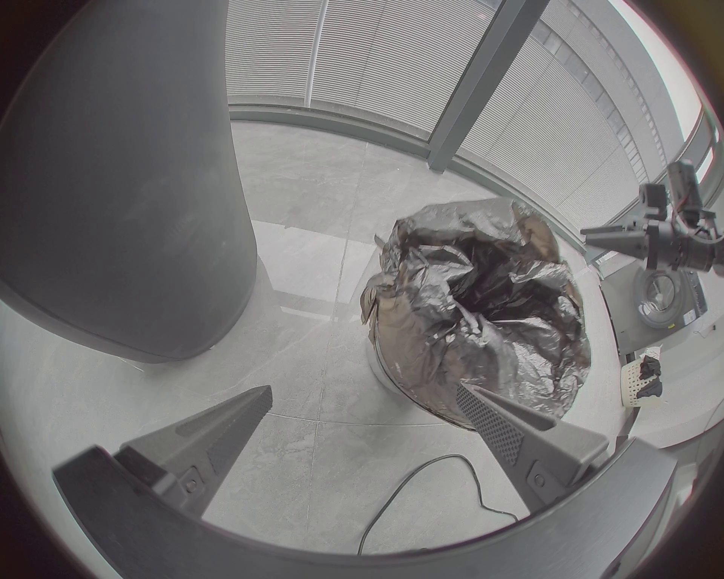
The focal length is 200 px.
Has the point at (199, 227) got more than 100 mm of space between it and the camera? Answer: yes
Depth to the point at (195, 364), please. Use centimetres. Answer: roughly 24.4 cm
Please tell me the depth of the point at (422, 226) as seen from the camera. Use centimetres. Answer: roughly 11.8 cm
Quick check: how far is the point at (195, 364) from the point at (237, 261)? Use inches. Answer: roughly 7.6 in
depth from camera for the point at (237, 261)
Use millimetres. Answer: roughly 224 mm
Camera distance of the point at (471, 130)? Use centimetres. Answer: roughly 62.1 cm
